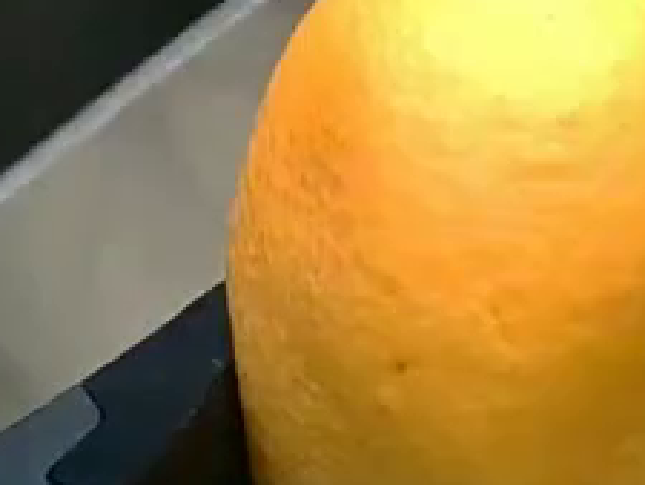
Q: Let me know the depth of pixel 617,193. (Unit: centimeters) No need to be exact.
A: around 7 cm
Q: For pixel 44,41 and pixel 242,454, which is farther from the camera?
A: pixel 44,41
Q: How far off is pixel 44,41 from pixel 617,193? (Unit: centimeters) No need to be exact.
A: around 20 cm
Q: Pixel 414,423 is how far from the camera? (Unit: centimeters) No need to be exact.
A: around 7 cm
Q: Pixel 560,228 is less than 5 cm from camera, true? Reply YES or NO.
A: NO
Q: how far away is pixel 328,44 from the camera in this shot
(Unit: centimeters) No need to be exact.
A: around 8 cm
